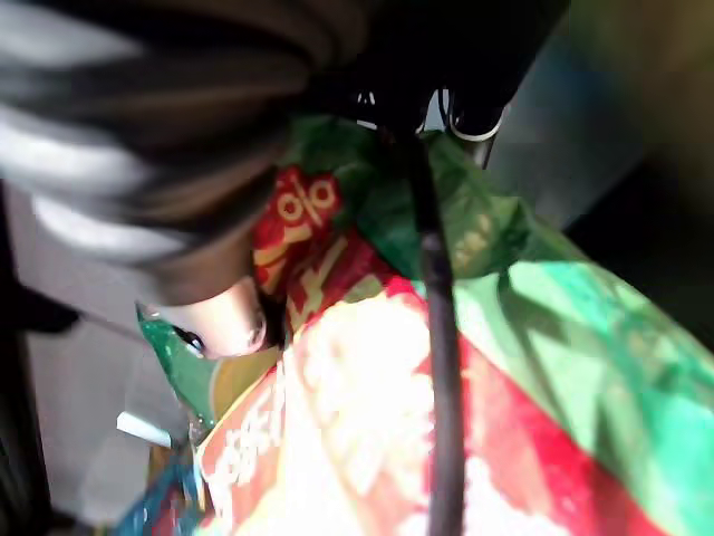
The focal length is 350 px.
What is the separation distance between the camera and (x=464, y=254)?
0.08 meters

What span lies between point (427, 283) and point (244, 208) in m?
0.04

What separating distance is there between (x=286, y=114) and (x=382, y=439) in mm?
62

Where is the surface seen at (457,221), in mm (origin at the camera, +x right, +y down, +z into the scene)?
(28, -15, 85)

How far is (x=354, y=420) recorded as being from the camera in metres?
0.07

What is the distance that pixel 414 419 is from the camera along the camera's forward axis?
66mm

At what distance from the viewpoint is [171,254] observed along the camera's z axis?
6.1cm

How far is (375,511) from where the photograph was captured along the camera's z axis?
0.210 feet

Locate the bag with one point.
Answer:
(368, 423)

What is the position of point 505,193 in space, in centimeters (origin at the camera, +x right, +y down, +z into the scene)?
(4.4, -2.4, 9.3)

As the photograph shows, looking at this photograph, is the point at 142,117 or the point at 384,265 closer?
the point at 142,117

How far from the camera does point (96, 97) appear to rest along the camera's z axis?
4.1cm

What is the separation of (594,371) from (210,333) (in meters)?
0.08

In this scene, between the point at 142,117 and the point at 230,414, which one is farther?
the point at 230,414

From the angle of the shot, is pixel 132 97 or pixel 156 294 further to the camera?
pixel 156 294

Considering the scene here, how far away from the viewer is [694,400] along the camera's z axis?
0.199ft

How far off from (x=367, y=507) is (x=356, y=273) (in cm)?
4.8

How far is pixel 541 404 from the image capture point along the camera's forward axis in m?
0.06
